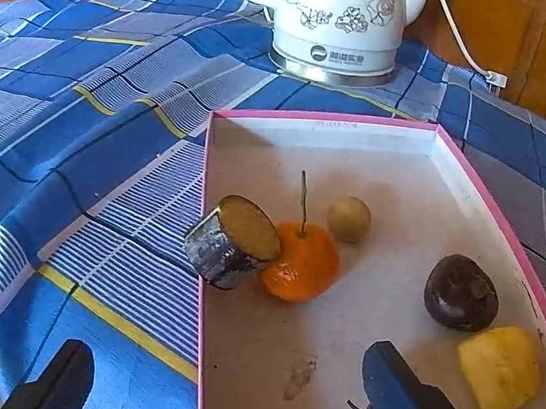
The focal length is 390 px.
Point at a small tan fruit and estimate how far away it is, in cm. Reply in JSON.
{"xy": [348, 221], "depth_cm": 21.5}
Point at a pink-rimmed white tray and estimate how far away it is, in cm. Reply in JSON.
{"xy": [364, 124], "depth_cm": 27.9}
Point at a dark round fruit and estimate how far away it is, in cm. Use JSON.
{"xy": [461, 292], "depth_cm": 17.3}
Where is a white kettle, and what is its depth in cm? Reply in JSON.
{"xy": [336, 3], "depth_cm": 32.5}
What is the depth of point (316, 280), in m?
0.181
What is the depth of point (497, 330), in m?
0.155
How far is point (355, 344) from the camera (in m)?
0.181
